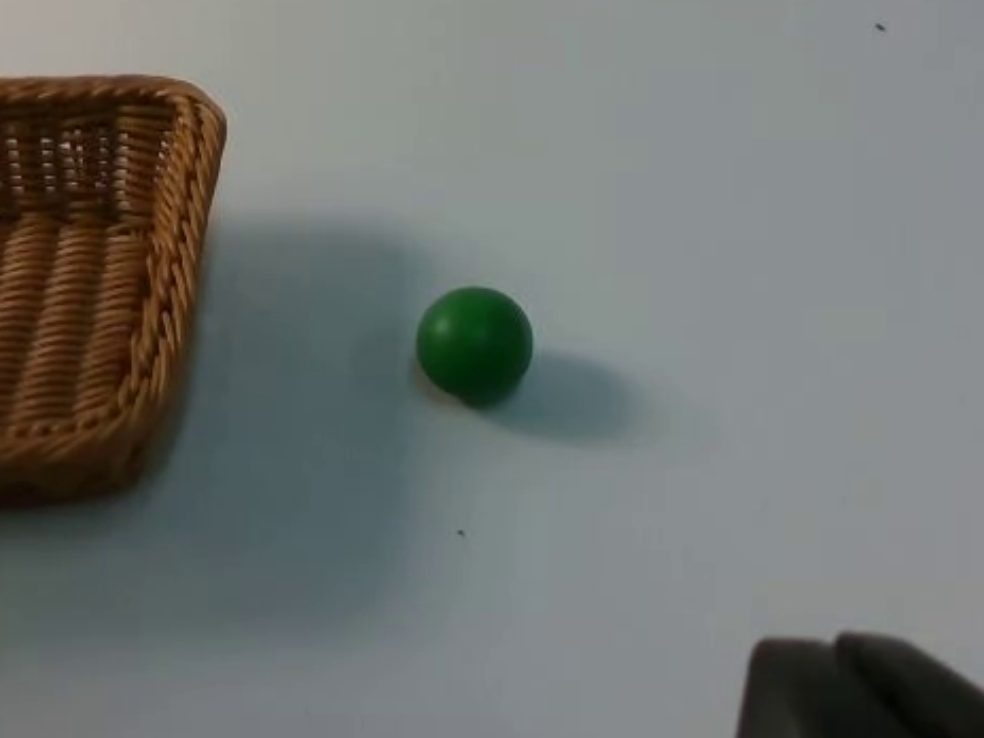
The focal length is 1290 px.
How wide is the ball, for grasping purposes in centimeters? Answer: 4.4 centimetres
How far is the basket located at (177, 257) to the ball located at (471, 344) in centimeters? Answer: 11.8 centimetres
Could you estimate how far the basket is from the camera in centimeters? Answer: 49.6 centimetres
